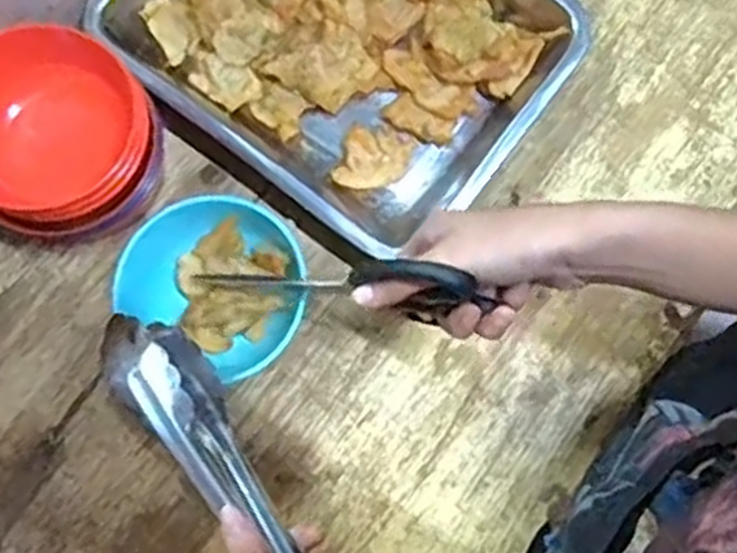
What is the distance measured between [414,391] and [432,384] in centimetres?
1.2

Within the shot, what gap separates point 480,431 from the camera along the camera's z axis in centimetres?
55.3

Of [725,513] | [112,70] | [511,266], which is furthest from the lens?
[112,70]

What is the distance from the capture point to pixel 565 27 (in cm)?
56.0

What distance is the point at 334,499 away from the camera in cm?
54.9

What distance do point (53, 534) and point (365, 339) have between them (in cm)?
22.3

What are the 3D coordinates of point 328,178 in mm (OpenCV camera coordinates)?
(-26, -66, 582)

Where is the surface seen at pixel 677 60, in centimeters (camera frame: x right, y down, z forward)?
(21.9, -15.2, 59.0)

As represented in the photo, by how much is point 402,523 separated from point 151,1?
1.257 ft

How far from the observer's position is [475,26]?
56.6 centimetres

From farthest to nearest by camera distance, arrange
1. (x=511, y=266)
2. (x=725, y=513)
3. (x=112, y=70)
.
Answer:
(x=112, y=70), (x=511, y=266), (x=725, y=513)

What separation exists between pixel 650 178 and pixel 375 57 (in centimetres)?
20.6

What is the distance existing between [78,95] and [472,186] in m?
0.256

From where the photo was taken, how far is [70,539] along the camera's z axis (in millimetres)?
554

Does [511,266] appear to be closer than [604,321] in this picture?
Yes

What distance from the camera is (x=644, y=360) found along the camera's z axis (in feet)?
1.823

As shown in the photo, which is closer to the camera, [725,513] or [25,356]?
[725,513]

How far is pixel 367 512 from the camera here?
0.547m

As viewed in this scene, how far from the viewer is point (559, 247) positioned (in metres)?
0.398

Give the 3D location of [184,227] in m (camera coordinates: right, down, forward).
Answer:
(-0.112, -0.031, 0.542)

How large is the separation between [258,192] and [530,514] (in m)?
0.270

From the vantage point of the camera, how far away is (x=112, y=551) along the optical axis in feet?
1.815
